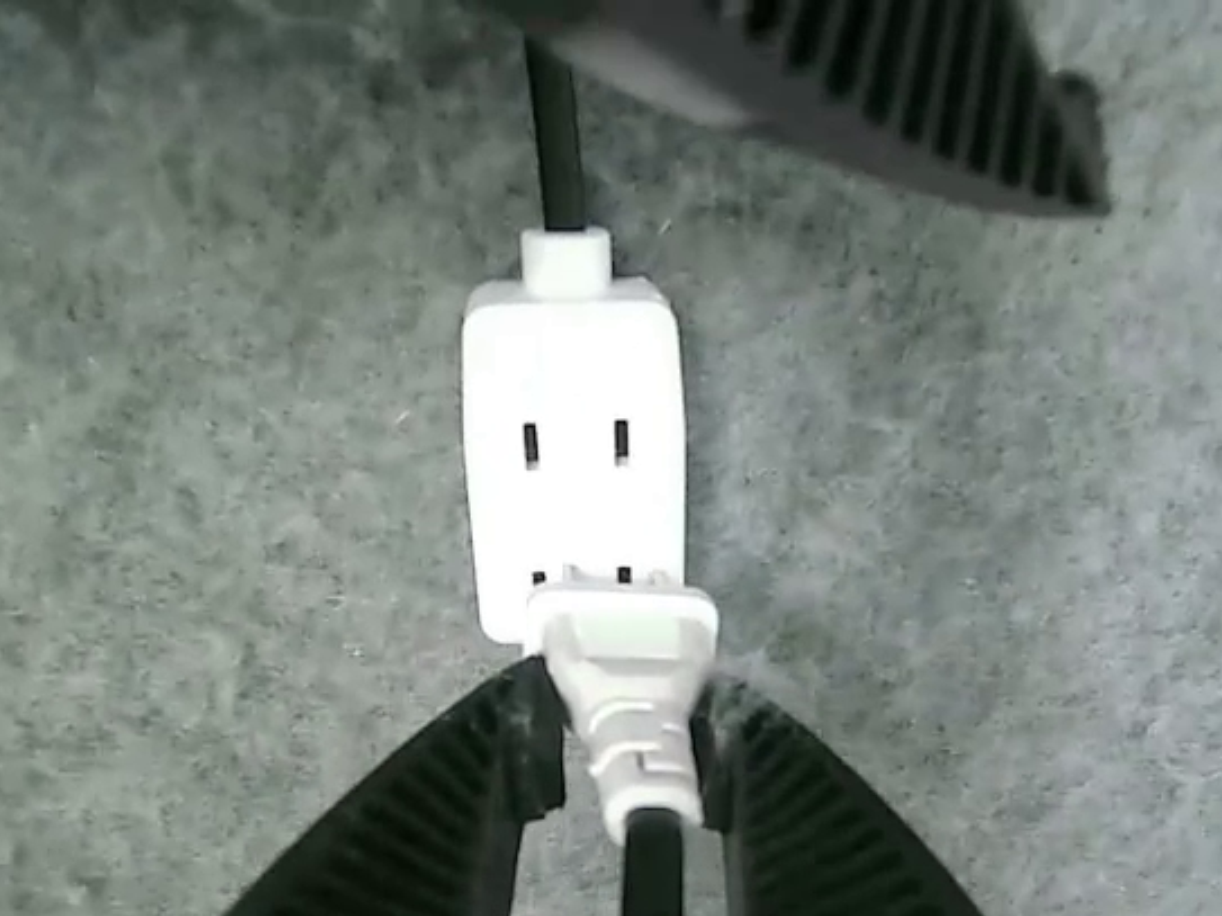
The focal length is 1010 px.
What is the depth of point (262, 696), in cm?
16.7
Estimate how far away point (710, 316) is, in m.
0.152
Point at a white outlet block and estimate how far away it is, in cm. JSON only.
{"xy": [572, 399], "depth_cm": 13.9}
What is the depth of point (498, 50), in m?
0.134
